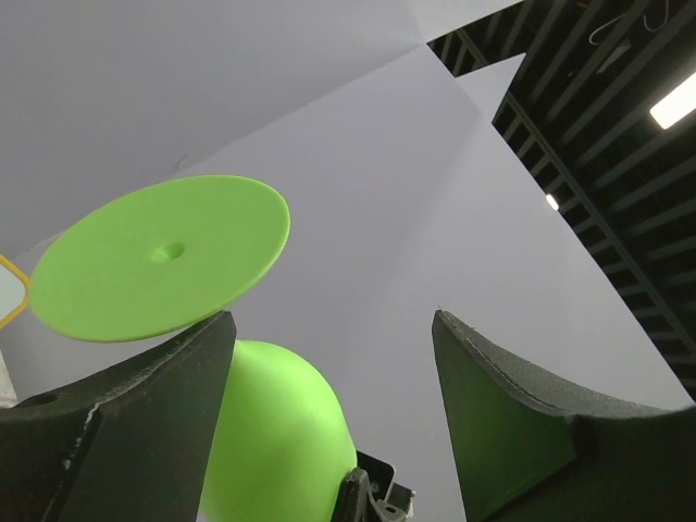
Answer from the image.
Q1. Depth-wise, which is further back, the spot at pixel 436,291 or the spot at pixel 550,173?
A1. spot at pixel 550,173

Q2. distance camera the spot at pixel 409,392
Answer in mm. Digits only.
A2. 688

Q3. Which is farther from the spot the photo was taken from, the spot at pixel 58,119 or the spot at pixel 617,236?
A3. spot at pixel 617,236

